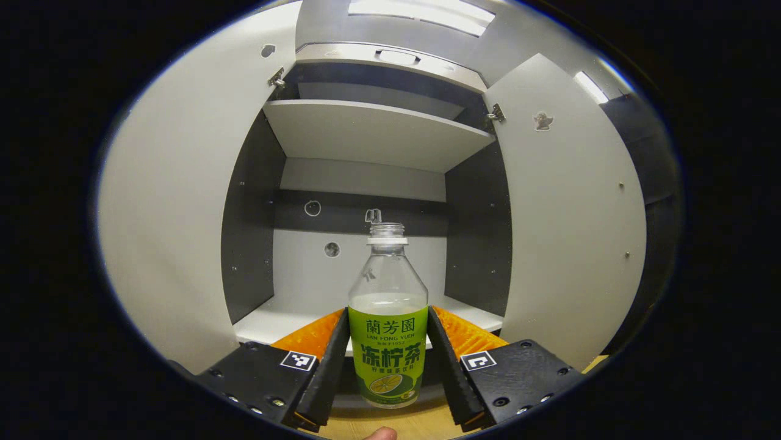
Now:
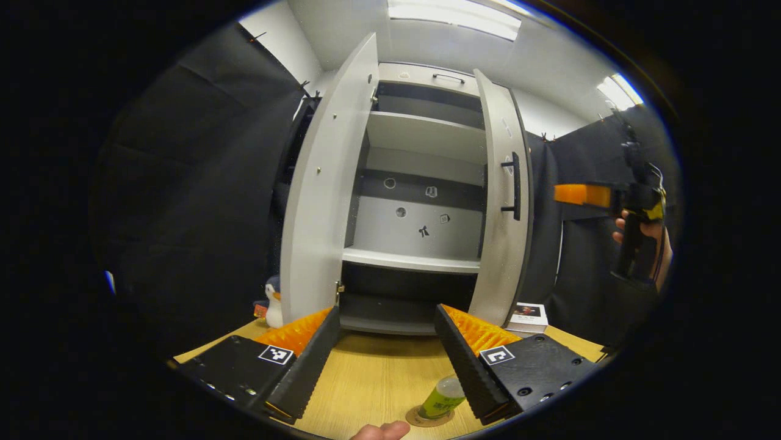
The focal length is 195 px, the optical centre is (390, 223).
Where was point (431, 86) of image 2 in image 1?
[373, 62]
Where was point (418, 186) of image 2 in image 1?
[355, 209]
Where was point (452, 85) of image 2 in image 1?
[403, 61]
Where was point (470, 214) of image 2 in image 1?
[432, 243]
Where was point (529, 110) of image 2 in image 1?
hidden
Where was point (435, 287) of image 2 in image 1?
hidden
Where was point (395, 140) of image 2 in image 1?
[317, 144]
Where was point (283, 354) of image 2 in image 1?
on the gripper
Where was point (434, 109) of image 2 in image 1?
[376, 98]
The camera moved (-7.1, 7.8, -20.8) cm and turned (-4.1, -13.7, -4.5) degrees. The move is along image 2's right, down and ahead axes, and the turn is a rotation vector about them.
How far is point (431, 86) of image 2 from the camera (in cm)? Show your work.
Same point in image 1: (373, 62)
Lens distortion: too large to triangulate
Depth ~ 44.7 cm
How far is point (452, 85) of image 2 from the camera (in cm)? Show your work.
Same point in image 1: (403, 61)
Lens distortion: too large to triangulate
Depth ~ 44.2 cm
